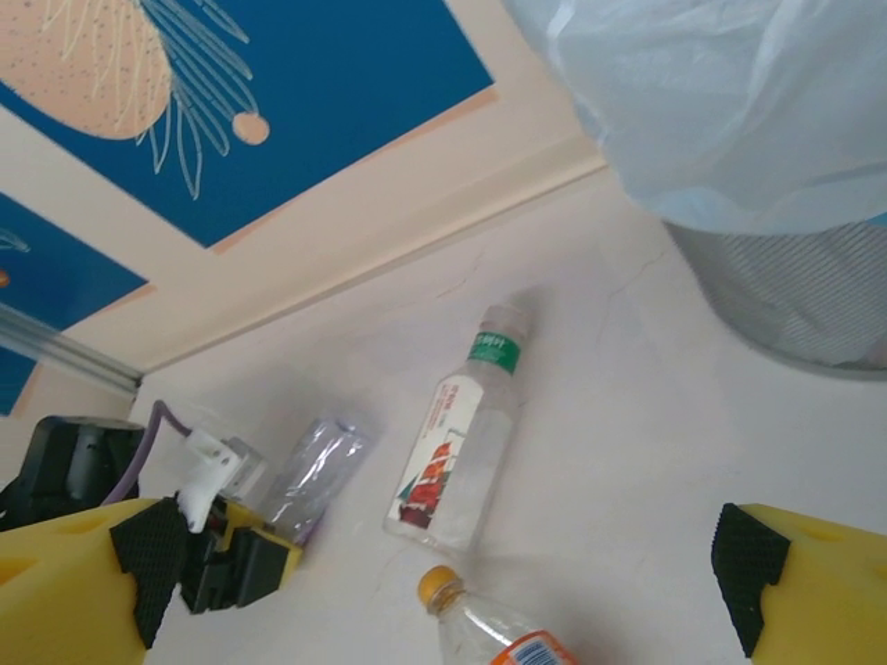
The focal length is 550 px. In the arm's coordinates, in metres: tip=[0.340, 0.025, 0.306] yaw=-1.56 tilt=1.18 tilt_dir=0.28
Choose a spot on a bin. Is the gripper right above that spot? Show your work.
Bin: pixel (804, 298)
Where the gripper would land: below the image
Gap right in the image: about 0.088 m
Gap up in the image: about 0.146 m
Image right, in the arm's axes = (cos(yaw), sin(yaw)) = (cos(-1.56), sin(-1.56)) = (0.011, -1.000)
Image up, in the arm's axes = (-sin(yaw), cos(yaw)) = (1.000, 0.011)
Move = gap right * image right + gap up * image up = 0.088 * (0.011, -1.000) + 0.146 * (1.000, 0.011) = (0.147, -0.086) m
New position = tip + move = (0.340, 0.025) + (0.147, -0.086) = (0.487, -0.061) m
Distance to move = sqrt(0.147^2 + (-0.086)^2) = 0.170 m
Lined up (within 0.02 m)? 0.170 >= 0.02, so no
